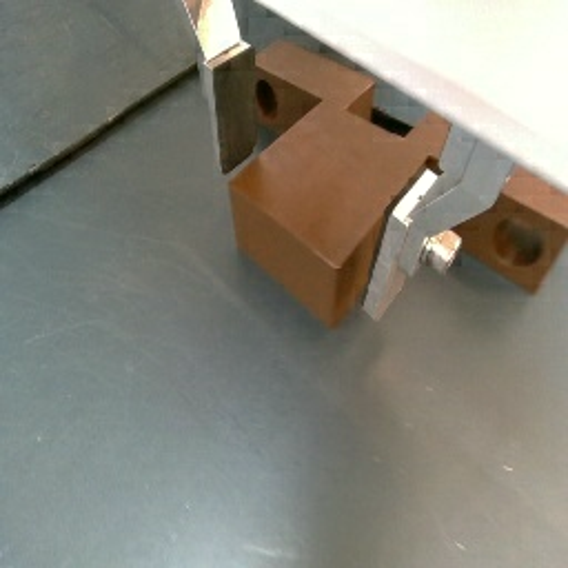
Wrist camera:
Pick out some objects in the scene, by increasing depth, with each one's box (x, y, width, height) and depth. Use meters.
- brown plastic block: [231, 102, 213, 224]; 0.143 m
- brown plastic block: [455, 169, 113, 124]; 0.162 m
- brown plastic block: [255, 42, 120, 91]; 0.198 m

